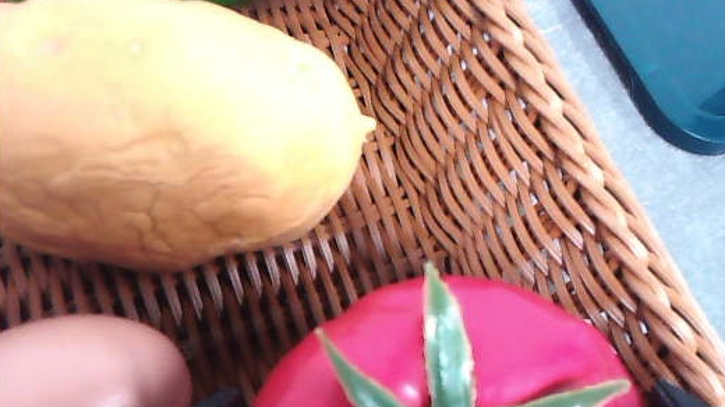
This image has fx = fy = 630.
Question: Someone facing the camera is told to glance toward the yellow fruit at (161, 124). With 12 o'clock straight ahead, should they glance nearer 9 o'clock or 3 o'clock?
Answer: 3 o'clock

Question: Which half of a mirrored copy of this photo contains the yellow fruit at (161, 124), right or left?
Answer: right

